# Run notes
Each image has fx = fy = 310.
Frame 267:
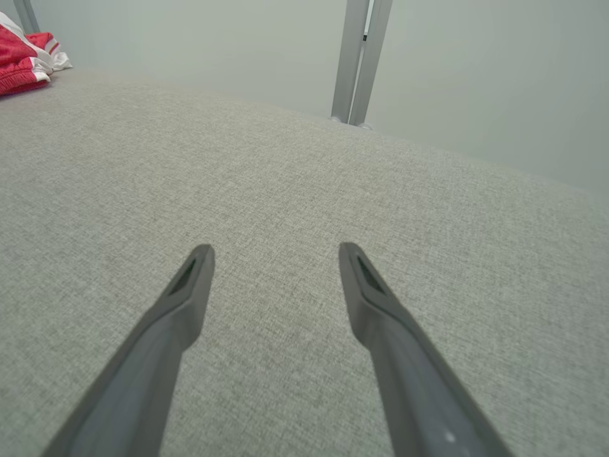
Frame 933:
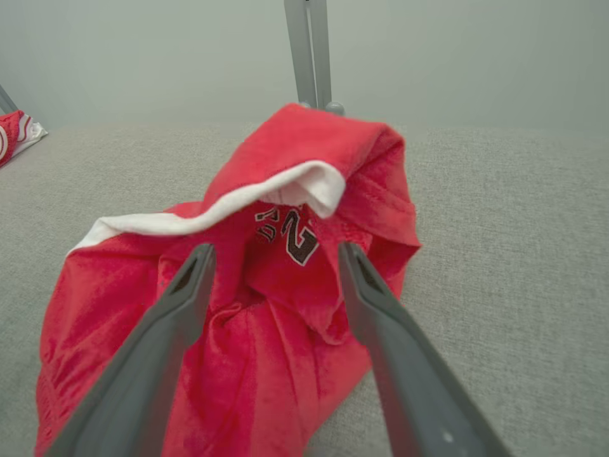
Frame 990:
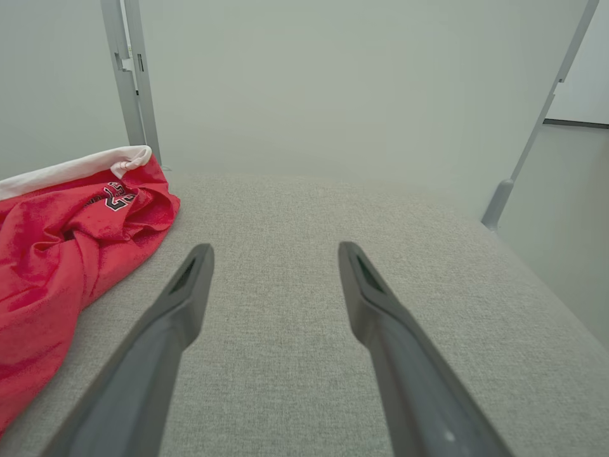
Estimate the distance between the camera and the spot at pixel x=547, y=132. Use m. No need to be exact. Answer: The camera is separated from the spot at pixel x=547, y=132 by 3.10 m.
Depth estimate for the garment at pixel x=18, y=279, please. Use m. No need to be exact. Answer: The range from the camera to the garment at pixel x=18, y=279 is 0.19 m.
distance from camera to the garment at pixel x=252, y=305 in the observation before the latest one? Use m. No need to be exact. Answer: In camera coordinates, the garment at pixel x=252, y=305 in the observation before the latest one has a depth of 0.17 m.
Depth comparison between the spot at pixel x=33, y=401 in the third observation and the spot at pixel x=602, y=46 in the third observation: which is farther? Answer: In terms of distance to the camera, between the spot at pixel x=33, y=401 in the third observation and the spot at pixel x=602, y=46 in the third observation the larger belongs to the spot at pixel x=602, y=46 in the third observation.
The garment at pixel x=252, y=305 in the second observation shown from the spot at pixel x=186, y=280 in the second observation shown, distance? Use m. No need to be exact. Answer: Measured in 3D, the distance from the garment at pixel x=252, y=305 in the second observation shown to the spot at pixel x=186, y=280 in the second observation shown is 0.09 m.
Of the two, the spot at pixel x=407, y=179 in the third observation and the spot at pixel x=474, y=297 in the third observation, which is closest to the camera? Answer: The nearer to the camera, of the spot at pixel x=407, y=179 in the third observation and the spot at pixel x=474, y=297 in the third observation, is the spot at pixel x=474, y=297 in the third observation.
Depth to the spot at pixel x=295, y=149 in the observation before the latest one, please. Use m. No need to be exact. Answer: From the look of it, the spot at pixel x=295, y=149 in the observation before the latest one is 0.11 m from the camera.
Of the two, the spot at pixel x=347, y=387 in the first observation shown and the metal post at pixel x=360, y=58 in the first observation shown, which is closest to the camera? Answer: Out of the spot at pixel x=347, y=387 in the first observation shown and the metal post at pixel x=360, y=58 in the first observation shown, closest to the camera is the spot at pixel x=347, y=387 in the first observation shown.
